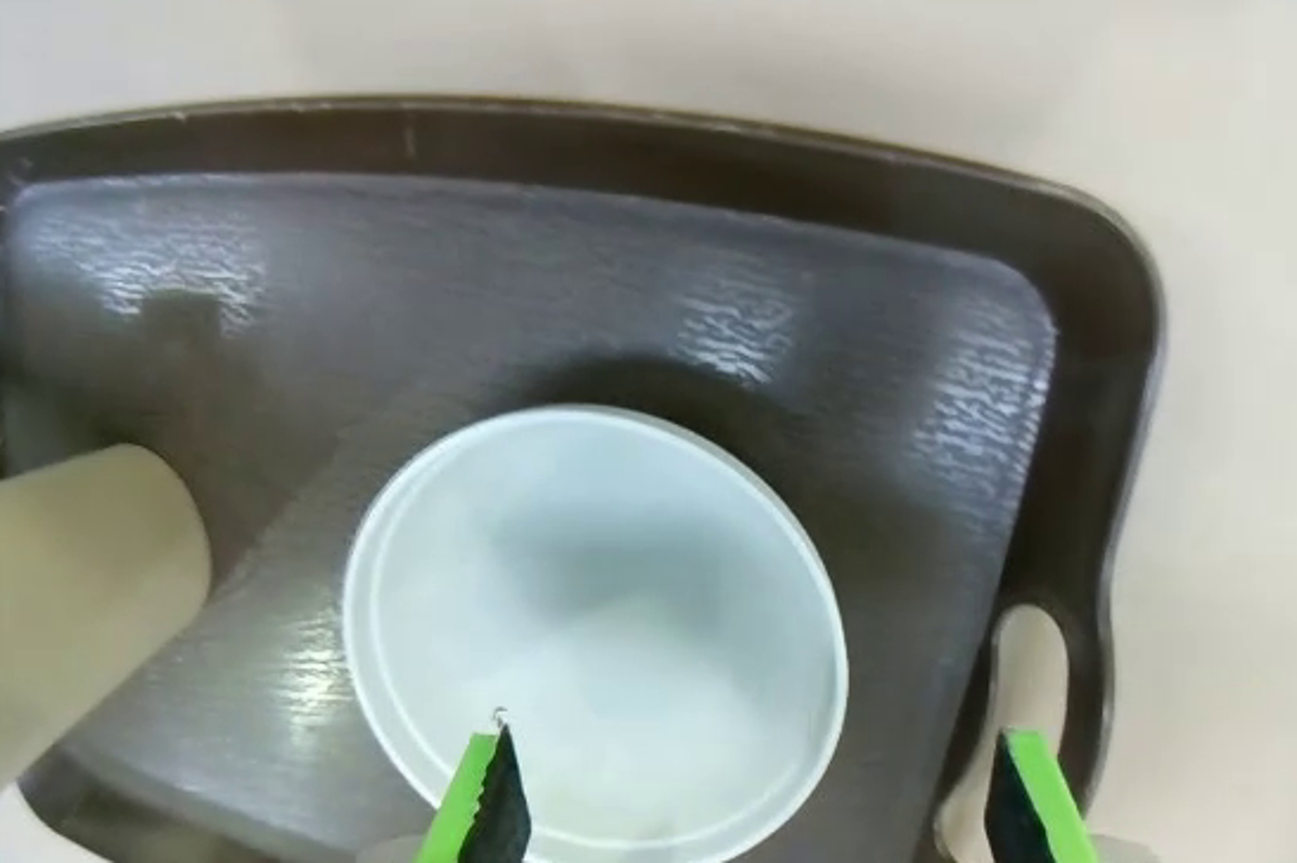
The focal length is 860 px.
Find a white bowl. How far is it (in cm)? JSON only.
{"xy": [596, 636], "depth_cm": 23.1}
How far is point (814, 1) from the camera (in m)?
0.184
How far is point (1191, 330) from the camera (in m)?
0.202
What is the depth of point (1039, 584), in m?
0.215
